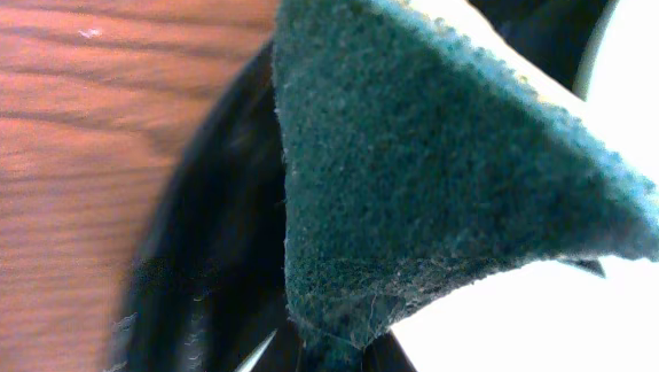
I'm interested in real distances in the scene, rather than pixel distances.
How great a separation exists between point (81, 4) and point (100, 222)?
0.072 metres

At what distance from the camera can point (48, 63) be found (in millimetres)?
121

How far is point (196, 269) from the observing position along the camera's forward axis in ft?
0.396

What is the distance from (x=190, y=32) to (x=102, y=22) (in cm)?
2.8

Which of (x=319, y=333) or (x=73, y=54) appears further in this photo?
(x=73, y=54)

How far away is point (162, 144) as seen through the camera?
124 mm

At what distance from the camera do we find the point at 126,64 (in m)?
0.123

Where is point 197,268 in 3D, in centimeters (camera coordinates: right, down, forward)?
(-4.3, 2.7, 12.1)

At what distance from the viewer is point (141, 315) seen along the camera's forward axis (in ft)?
0.387

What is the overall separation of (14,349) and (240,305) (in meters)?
0.071

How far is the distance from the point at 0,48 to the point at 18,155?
34mm

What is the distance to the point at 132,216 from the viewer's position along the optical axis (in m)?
0.123

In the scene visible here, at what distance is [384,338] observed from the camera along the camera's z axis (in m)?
0.072

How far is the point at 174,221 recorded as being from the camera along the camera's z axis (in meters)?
0.120

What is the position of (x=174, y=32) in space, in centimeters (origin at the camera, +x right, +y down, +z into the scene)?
(-5.2, -5.1, 12.5)

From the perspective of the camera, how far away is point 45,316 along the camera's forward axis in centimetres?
11.9

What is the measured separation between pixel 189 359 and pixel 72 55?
10.6 cm

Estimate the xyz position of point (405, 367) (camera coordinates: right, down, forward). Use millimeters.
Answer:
(13, 30, 61)

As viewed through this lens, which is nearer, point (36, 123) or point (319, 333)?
point (319, 333)

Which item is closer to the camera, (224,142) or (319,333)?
(319,333)

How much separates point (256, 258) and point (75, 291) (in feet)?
0.192
